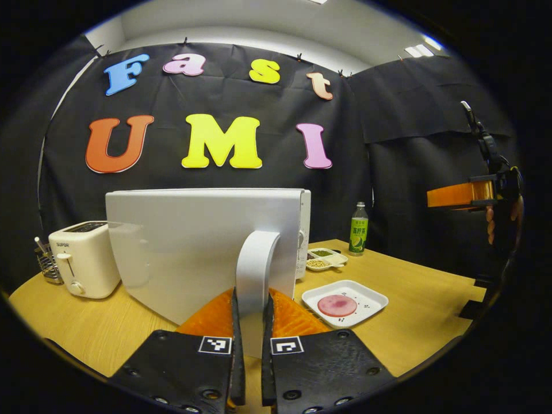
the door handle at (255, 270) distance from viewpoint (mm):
106
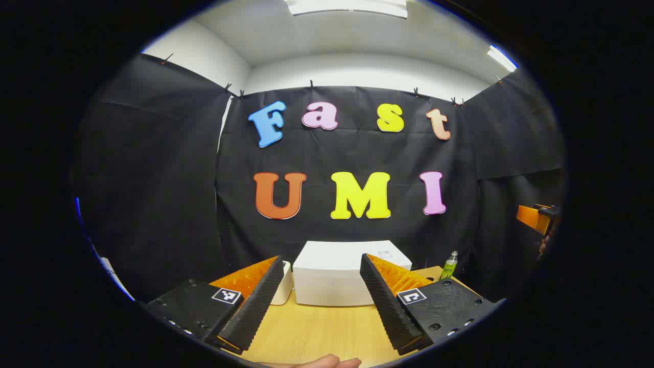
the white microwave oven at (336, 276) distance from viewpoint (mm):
434
